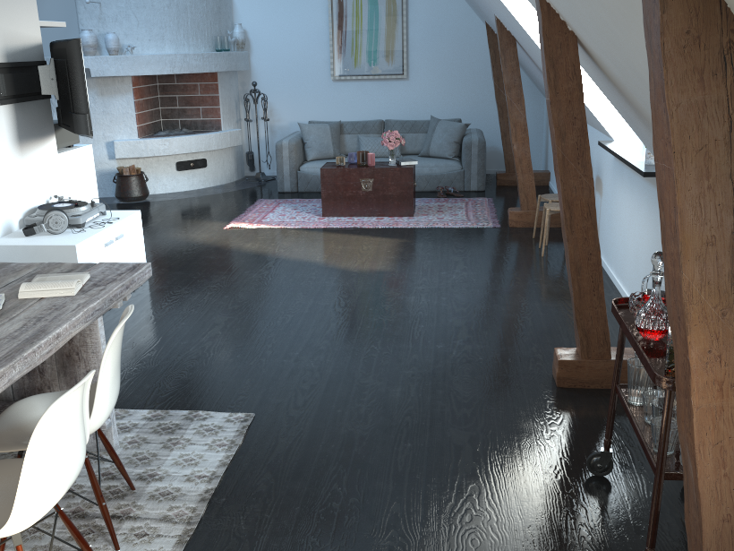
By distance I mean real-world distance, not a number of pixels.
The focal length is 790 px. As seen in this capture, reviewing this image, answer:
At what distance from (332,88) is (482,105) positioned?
193cm

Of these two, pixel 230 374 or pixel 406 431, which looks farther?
pixel 230 374

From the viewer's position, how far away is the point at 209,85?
9.83 m

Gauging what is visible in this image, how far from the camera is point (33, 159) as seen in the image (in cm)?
558

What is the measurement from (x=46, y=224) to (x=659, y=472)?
4.16 m

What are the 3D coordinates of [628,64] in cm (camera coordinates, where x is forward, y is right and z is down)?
(283, 93, -75)

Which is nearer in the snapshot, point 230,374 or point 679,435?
point 679,435

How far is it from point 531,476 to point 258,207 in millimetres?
5911

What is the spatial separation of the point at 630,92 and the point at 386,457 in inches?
71.7

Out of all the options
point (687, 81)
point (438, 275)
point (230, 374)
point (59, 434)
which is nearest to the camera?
point (687, 81)

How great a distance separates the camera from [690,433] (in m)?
1.72

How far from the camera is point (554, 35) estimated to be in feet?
11.4

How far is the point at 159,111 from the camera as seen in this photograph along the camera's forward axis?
9.95m

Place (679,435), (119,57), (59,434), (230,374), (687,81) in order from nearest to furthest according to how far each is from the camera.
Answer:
(687,81), (679,435), (59,434), (230,374), (119,57)

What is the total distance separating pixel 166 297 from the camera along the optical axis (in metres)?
5.52

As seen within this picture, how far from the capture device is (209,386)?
4.04m

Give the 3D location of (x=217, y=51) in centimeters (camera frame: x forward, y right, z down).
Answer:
(963, -179, -269)

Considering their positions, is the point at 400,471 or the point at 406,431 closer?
the point at 400,471

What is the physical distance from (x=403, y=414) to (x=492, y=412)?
1.36 ft

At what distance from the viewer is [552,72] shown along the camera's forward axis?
352 cm

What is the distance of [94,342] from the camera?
10.7 feet

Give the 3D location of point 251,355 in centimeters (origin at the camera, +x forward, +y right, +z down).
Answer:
(444, -64, 45)

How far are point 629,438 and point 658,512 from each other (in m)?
1.08
